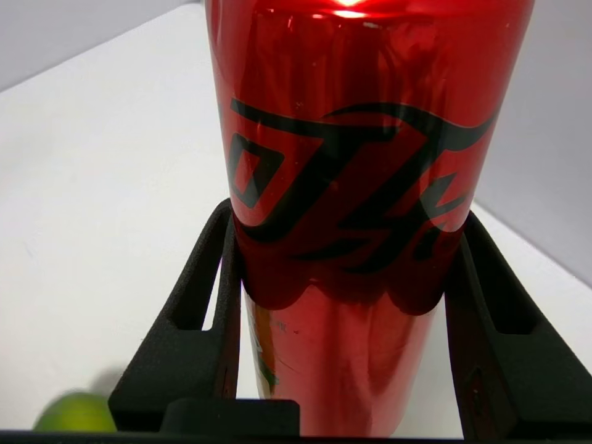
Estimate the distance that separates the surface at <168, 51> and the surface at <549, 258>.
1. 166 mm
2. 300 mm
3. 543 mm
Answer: 3
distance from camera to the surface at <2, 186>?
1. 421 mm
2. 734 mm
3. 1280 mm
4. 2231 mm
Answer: 1
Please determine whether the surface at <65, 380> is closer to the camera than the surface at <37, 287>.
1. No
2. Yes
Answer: 2
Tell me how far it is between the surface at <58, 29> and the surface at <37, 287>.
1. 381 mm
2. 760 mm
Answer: 1
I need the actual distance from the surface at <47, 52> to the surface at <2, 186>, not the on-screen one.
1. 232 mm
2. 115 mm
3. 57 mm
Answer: 1
